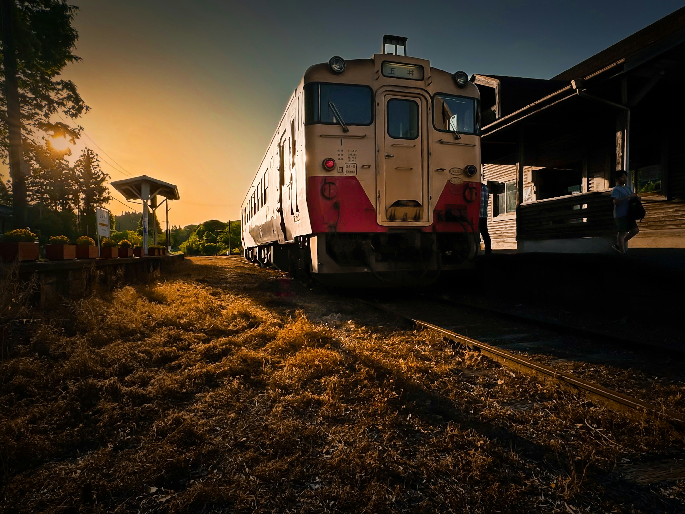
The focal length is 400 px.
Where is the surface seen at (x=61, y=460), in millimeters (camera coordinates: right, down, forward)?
(-1299, 944, 1930)

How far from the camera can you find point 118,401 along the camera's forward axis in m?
2.57

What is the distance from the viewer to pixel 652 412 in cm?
210

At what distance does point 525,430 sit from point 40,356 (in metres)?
3.73

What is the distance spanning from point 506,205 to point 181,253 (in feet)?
53.4

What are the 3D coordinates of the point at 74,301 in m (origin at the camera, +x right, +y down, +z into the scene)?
(-3.64, 0.60, 5.65)

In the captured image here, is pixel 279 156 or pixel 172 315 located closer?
pixel 172 315

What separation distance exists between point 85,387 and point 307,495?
6.06ft

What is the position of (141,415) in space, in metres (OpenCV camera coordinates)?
(-1.15, 0.92, 2.38)

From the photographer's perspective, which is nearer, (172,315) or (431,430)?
(431,430)

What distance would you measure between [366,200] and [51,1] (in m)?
18.2

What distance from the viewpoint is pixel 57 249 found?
595cm

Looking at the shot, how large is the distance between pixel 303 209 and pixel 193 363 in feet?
11.2

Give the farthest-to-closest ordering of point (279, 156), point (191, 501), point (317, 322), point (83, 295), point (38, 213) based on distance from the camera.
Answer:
1. point (38, 213)
2. point (279, 156)
3. point (83, 295)
4. point (317, 322)
5. point (191, 501)

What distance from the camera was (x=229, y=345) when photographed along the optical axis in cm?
384

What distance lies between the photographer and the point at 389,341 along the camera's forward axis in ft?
12.9

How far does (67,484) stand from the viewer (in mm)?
1667

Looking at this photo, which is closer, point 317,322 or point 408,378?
point 408,378

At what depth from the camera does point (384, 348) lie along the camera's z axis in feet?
11.9

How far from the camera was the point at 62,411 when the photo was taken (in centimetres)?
239

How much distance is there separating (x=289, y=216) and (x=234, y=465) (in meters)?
6.00

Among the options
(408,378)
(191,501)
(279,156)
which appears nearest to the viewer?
(191,501)

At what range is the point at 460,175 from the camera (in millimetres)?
6489
